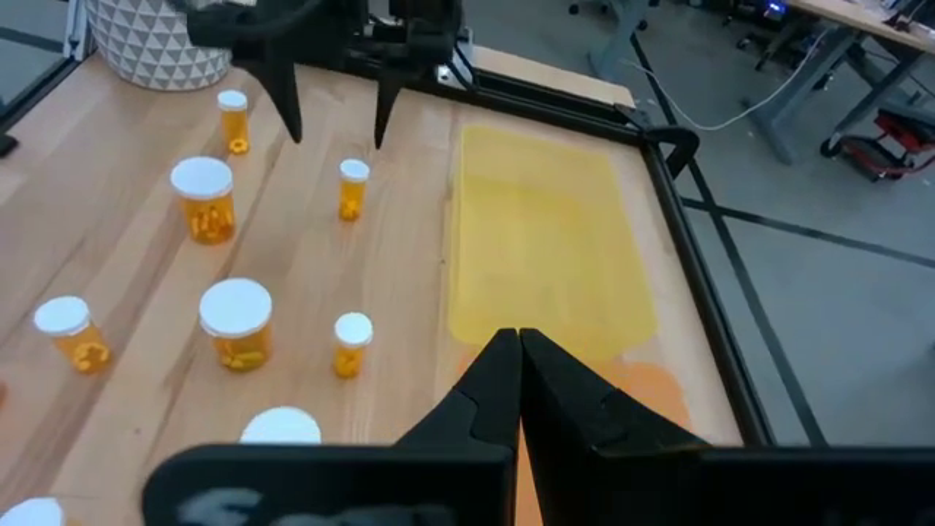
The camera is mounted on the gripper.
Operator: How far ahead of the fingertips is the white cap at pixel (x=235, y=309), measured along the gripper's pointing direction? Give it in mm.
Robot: ~193 millimeters
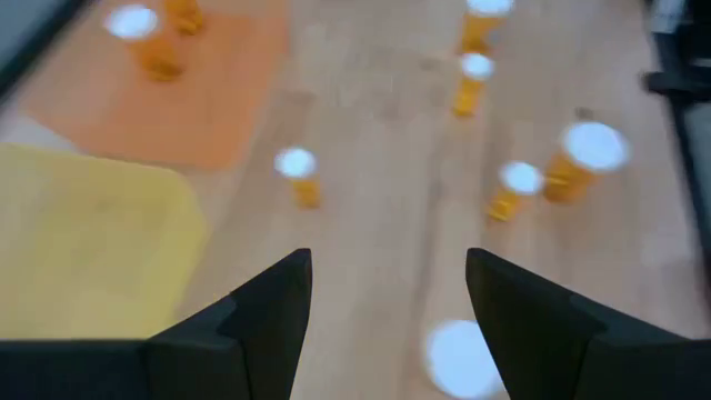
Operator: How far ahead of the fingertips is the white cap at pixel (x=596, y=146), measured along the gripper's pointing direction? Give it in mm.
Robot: ~183 millimeters
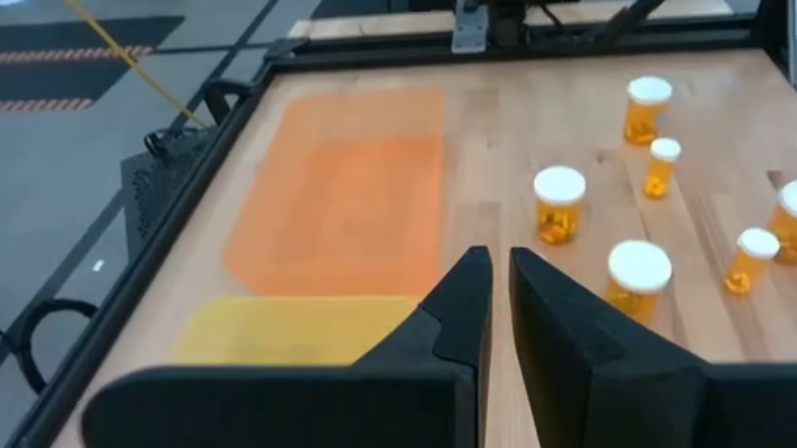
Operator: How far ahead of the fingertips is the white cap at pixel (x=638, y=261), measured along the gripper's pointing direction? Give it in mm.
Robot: ~222 millimeters
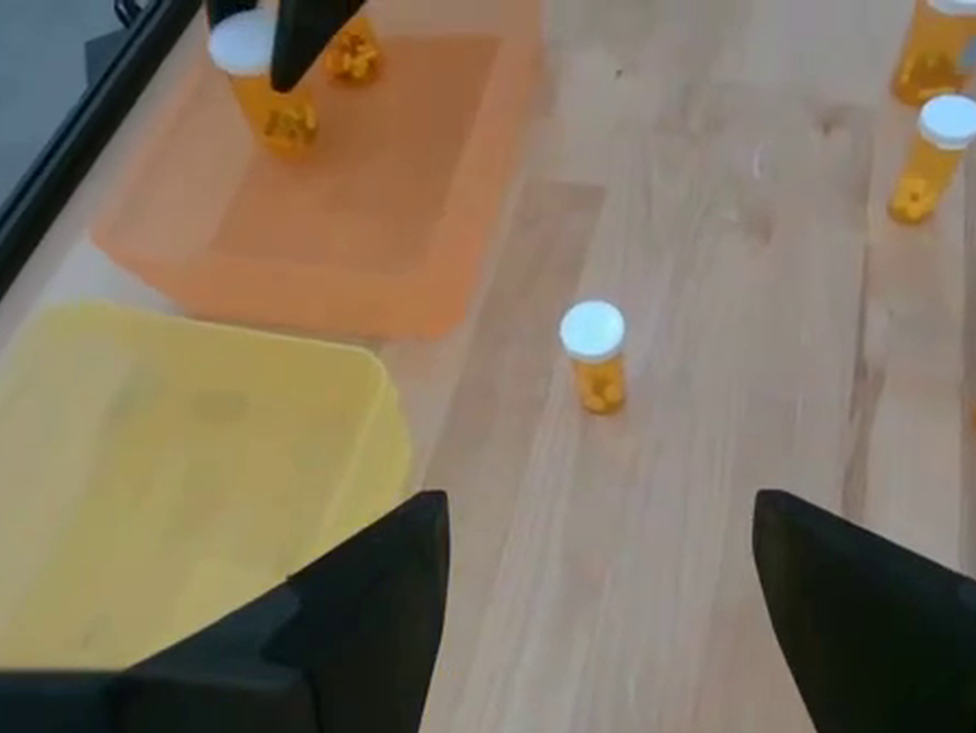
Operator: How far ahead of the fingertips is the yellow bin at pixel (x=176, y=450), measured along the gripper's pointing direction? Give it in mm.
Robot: ~235 millimeters
